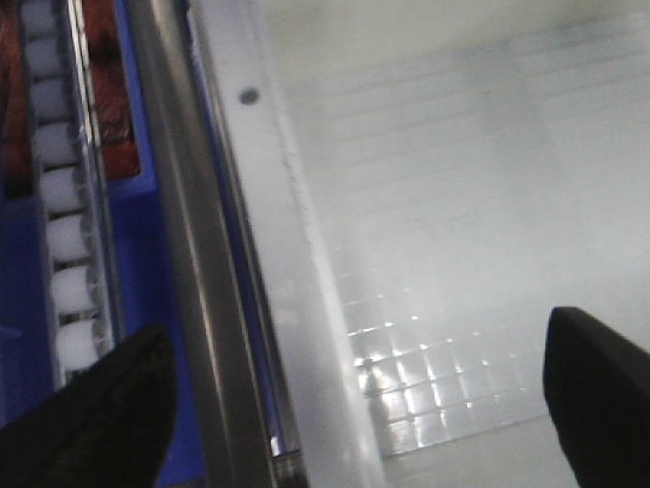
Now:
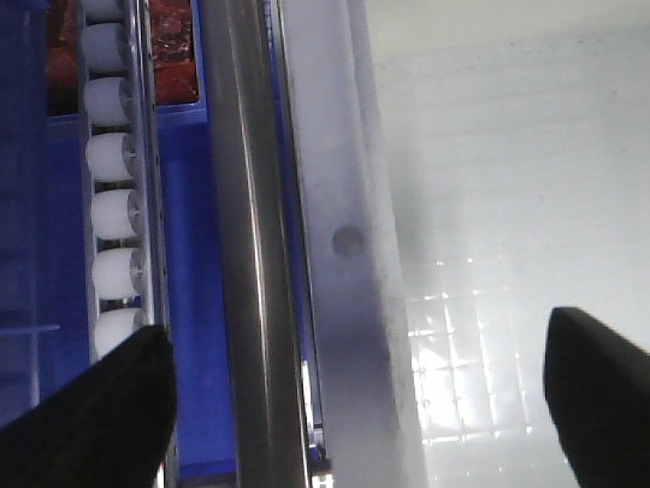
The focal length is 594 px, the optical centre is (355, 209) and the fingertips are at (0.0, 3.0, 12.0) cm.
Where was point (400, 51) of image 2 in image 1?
[308, 74]
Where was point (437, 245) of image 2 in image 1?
[361, 227]
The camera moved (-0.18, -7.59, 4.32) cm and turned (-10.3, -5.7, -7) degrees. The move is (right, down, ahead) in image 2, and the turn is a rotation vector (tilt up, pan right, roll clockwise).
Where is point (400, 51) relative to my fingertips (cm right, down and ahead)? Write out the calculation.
Match in image 1: (308, 74)
Lens distortion: small
Corrected for the turn = (308, 74) rotated by (10.3, 5.7, 7) degrees = (391, -45)
Shift in y = -45 - 51 = -96 px
Pixels from centre = -45 - 209 = -254 px
Depth = (focal length × move down - pixels from centre × move ahead) / shift = (594 × (-7.59) - (-254) × 4.32) / (-96) = (-4508.46 - (-1097.28)) / (-96) = -3411.18 / (-96) = 35.5 cm
Right of the camera = (x - centre x) × depth / focal length = (400 - 355) × 35.5 / 594 = 2.7 cm
Down from the camera = (y - centre y) × depth / focal length = (51 - 209) × 35.5 / 594 = -9.4 cm
From the fingertips = (right, down, depth) - fingertips = (2.7, -9.4, 35.5) - (0.0, 3.0, 12.0) = (2.7, -12.4, 23.5) cm
Between the fingers? no
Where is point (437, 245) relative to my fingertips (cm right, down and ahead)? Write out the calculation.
Match in image 1: (361, 227)
Lens distortion: small
Corrected for the turn = (361, 227) rotated by (10.3, 5.7, 7) degrees = (425, 124)
Shift in y = 124 - 245 = -121 px
Pixels from centre = 124 - 209 = -85 px
Depth = (focal length × move down - pixels from centre × move ahead) / shift = (594 × (-7.59) - (-85) × 4.32) / (-121) = (-4508.46 - (-367.2)) / (-121) = -4141.26 / (-121) = 34.2 cm
Right of the camera = (x - centre x) × depth / focal length = (437 - 355) × 34.2 / 594 = 4.7 cm
Down from the camera = (y - centre y) × depth / focal length = (245 - 209) × 34.2 / 594 = 2.1 cm
From the fingertips = (right, down, depth) - fingertips = (4.7, 2.1, 34.2) - (0.0, 3.0, 12.0) = (4.7, -0.9, 22.2) cm
Between the fingers? no
